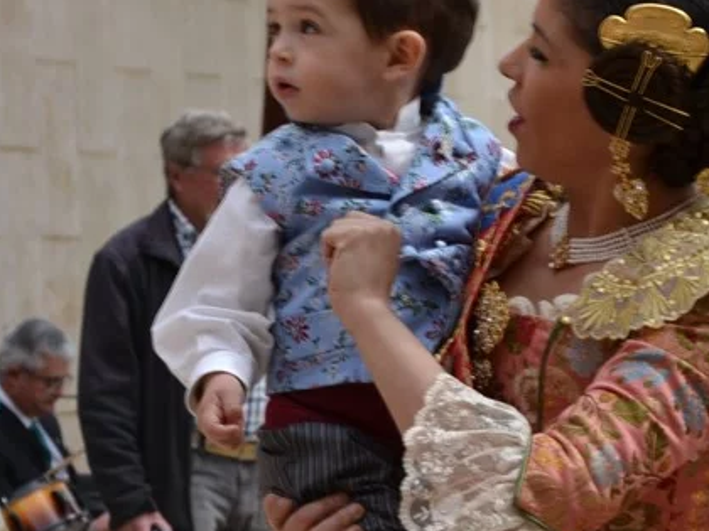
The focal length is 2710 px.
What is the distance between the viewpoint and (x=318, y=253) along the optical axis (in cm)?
336

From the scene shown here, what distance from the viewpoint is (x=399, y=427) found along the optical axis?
299cm

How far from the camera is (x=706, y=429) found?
9.63 ft

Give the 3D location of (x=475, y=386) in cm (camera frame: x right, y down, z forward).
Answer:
(14, 14, 311)

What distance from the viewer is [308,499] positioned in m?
3.25

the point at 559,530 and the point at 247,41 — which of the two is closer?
the point at 559,530

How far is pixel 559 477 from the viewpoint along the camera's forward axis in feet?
9.34

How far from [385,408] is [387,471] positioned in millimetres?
79

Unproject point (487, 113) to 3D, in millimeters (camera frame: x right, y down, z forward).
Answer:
(694, -796, 14228)

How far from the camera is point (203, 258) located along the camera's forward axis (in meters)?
3.39

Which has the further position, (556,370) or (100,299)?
(100,299)

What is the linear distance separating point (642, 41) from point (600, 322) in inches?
12.3

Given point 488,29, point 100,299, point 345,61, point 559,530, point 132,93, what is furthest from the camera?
point 488,29

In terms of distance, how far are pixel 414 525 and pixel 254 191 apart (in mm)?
615

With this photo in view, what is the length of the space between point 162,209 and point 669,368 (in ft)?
14.0

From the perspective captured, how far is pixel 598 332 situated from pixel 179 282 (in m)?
0.62

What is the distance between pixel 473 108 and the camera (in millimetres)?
13922

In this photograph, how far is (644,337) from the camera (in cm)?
296

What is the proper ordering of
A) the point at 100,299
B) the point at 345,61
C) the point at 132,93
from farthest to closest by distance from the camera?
the point at 132,93 > the point at 100,299 > the point at 345,61

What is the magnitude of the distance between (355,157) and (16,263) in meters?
7.59

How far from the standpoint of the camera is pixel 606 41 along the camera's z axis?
2.98m

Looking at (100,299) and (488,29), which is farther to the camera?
(488,29)

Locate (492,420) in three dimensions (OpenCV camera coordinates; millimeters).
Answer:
(147, 166, 2887)
